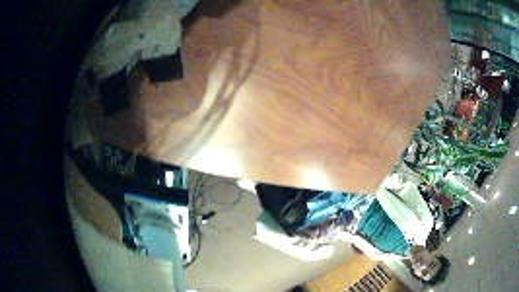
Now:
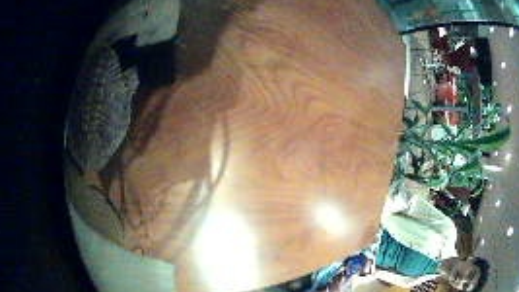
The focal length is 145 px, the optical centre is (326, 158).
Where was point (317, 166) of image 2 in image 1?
[376, 105]
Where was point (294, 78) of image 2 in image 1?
[386, 41]
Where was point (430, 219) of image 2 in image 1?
[415, 204]
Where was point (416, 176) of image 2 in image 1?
[415, 165]
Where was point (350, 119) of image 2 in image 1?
[402, 85]
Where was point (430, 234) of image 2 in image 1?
[411, 217]
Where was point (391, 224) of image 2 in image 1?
[382, 196]
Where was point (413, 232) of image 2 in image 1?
[398, 210]
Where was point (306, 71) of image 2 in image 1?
[393, 40]
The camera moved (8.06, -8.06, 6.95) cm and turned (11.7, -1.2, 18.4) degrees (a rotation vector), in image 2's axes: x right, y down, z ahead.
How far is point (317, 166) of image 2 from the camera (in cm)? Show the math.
Same point in image 1: (376, 105)
Lens distortion: small
Corrected for the turn = (376, 105) rotated by (-11.7, 1.2, -18.4) degrees = (363, 123)
Parallax in x = 363 - 317 = 46 px
Pixels from centre = 363 - 326 = 37 px
Depth = (focal length * move right - pixels from centre * move ahead) / parallax = (145 * 8.06 - 37 * 6.95) / 46 = (1168.7 - 257.15) / 46 = 911.55 / 46 = 19.8 cm
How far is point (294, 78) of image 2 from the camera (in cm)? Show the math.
Same point in image 1: (386, 41)
Lens distortion: too large to triangulate
Depth by eye ≈ 15.3 cm
